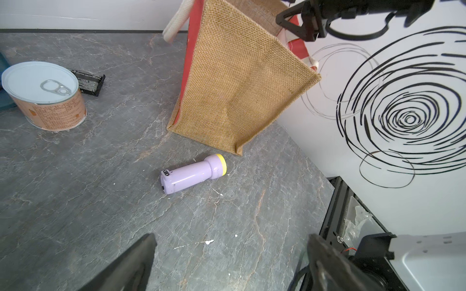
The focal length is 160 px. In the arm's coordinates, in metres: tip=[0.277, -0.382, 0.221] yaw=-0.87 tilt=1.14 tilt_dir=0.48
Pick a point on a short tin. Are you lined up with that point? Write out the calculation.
Short tin: pixel (48, 101)
Spot straight below the gripper: (170, 259)
Error right in the image ≈ -0.209 m
Error up in the image ≈ 0.165 m
Image right, in the arm's axes = (cos(yaw), sin(yaw)) = (cos(-0.87), sin(-0.87)) = (0.645, -0.764)
Image up, in the arm's axes = (-sin(yaw), cos(yaw)) = (0.764, 0.645)
Move = error right × image right + error up × image up = -0.209 × (0.645, -0.764) + 0.165 × (0.764, 0.645) = (-0.009, 0.266) m
Goal = tip + move = (0.277, -0.382) + (-0.009, 0.266) = (0.268, -0.116) m
Distance to move = √((-0.009)² + 0.266²) = 0.266 m
Lined up (within 0.02 m)? 0.266 ≥ 0.02, so no
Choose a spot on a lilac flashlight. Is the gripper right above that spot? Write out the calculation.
Lilac flashlight: pixel (192, 174)
Spot straight below the gripper: (170, 259)
Error right in the image ≈ 0.009 m
Error up in the image ≈ 0.121 m
Image right, in the arm's axes = (cos(yaw), sin(yaw)) = (cos(-0.87), sin(-0.87)) = (0.645, -0.764)
Image up, in the arm's axes = (-sin(yaw), cos(yaw)) = (0.764, 0.645)
Move = error right × image right + error up × image up = 0.009 × (0.645, -0.764) + 0.121 × (0.764, 0.645) = (0.098, 0.071) m
Goal = tip + move = (0.277, -0.382) + (0.098, 0.071) = (0.375, -0.311) m
Distance to move = √(0.098² + 0.071²) = 0.121 m
Lined up (within 0.02 m)? 0.121 ≥ 0.02, so no
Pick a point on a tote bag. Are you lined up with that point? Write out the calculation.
Tote bag: pixel (241, 83)
Spot straight below the gripper: (170, 259)
Error right in the image ≈ 0.046 m
Error up in the image ≈ 0.240 m
Image right, in the arm's axes = (cos(yaw), sin(yaw)) = (cos(-0.87), sin(-0.87)) = (0.645, -0.764)
Image up, in the arm's axes = (-sin(yaw), cos(yaw)) = (0.764, 0.645)
Move = error right × image right + error up × image up = 0.046 × (0.645, -0.764) + 0.240 × (0.764, 0.645) = (0.213, 0.120) m
Goal = tip + move = (0.277, -0.382) + (0.213, 0.120) = (0.490, -0.262) m
Distance to move = √(0.213² + 0.120²) = 0.244 m
Lined up (within 0.02 m)? 0.244 ≥ 0.02, so no
